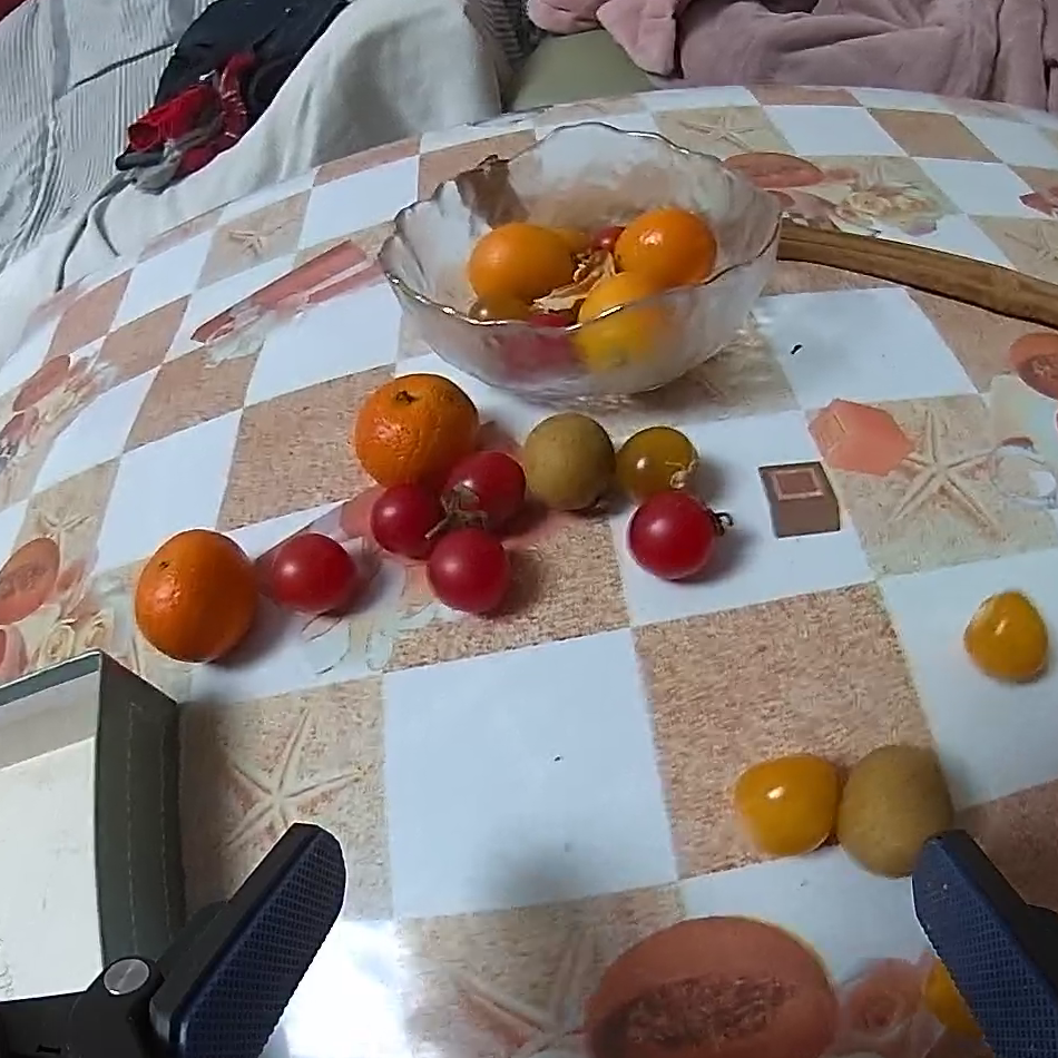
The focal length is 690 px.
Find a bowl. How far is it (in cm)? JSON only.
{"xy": [584, 176], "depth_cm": 22.7}
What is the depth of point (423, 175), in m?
0.299
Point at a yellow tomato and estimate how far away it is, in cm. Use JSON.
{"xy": [787, 799], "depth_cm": 13.3}
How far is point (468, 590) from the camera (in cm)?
16.8
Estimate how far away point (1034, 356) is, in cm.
21.0
